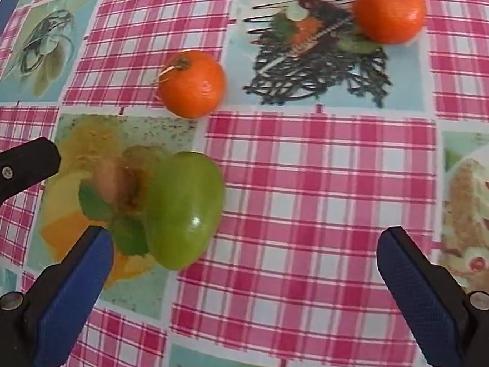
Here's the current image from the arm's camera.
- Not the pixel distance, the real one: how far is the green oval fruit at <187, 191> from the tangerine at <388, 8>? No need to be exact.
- 131 mm.
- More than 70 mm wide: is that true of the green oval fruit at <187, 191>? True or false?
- False.
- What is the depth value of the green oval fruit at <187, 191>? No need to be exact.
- 146 mm.
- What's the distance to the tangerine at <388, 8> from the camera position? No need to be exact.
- 151 mm.
